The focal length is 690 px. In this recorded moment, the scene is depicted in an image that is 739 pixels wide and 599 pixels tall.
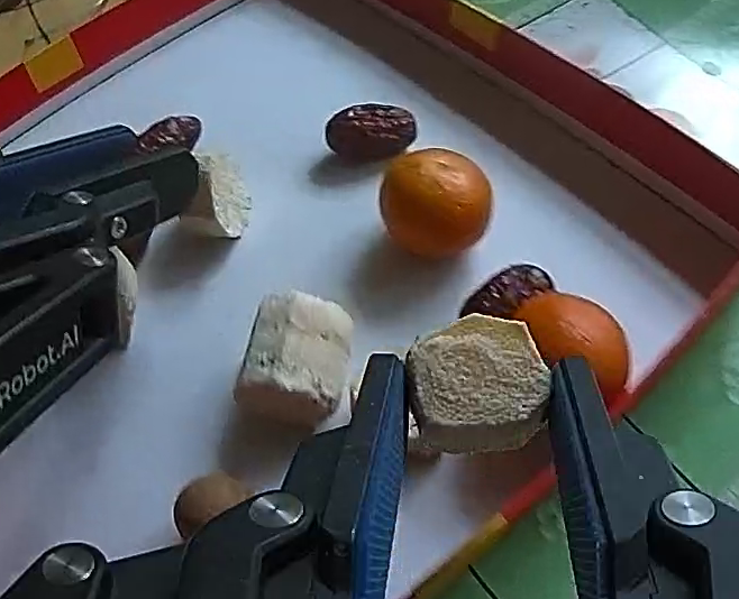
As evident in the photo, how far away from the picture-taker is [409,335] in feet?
0.648

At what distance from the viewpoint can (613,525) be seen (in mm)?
77

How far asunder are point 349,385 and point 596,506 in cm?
11.1

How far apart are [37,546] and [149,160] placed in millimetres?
116

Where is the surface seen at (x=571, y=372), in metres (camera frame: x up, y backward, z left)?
(-0.013, -0.112, -0.033)

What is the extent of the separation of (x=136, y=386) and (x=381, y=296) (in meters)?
0.079

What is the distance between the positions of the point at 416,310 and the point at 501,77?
105mm

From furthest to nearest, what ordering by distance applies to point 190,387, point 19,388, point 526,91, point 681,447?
point 526,91 > point 190,387 > point 681,447 > point 19,388

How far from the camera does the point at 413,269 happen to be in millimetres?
210

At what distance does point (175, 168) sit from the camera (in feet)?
0.577

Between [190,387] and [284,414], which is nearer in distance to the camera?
[284,414]

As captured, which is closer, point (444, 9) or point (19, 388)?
point (19, 388)

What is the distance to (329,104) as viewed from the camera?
25.8cm

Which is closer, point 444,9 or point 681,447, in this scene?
point 681,447

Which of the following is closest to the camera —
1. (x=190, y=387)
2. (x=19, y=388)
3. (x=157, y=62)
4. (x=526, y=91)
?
(x=19, y=388)

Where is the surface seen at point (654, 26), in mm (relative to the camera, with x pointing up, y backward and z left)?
(119, -268, -124)

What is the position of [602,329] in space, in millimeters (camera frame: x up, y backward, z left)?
(-8, -156, -54)

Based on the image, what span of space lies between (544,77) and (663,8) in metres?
0.094

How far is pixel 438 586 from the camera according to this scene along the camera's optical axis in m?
0.154

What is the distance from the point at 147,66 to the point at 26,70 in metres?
0.058

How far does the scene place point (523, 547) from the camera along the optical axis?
167 mm

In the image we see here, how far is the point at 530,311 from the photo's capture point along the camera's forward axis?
0.164 metres

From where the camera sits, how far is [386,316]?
202 mm
